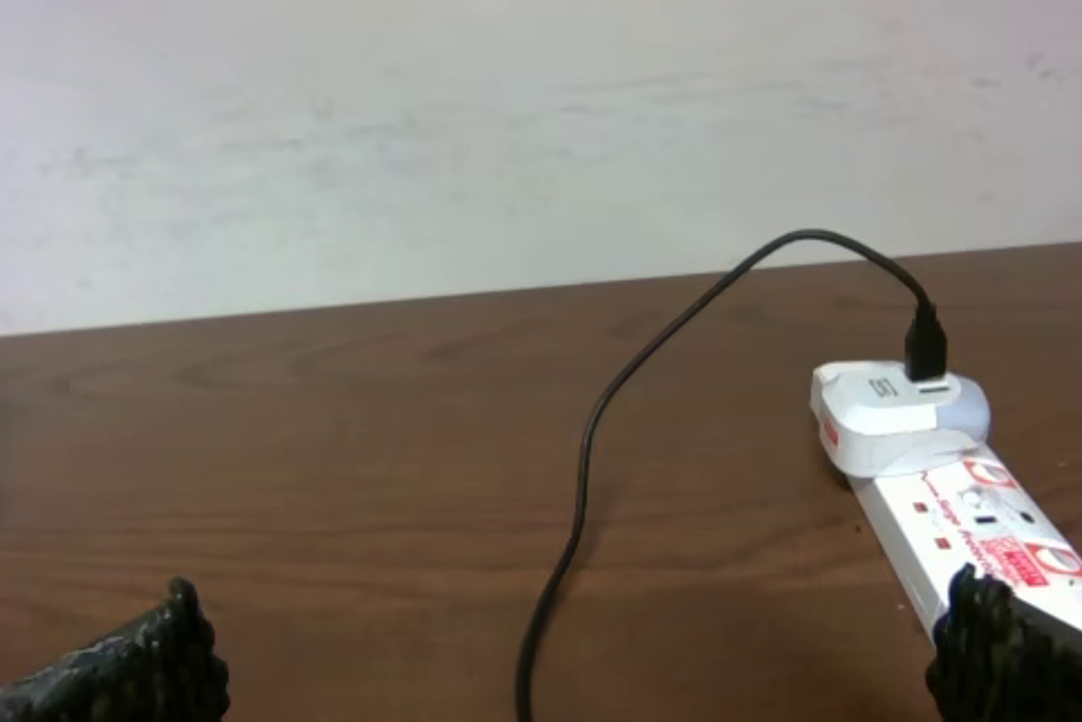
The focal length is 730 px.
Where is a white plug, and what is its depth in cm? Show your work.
Position in the image: (901, 424)
Edge pixels: (900, 364), (900, 474)
Span in the image = 474 - 364 = 110 px
Real span ≈ 5.1 cm
Depth = focal length × real span / span in the image = 730 × 5.1 / 110 = 33.8 cm
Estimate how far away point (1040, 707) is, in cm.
7.7
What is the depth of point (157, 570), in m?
0.37
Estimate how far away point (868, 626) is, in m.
0.29
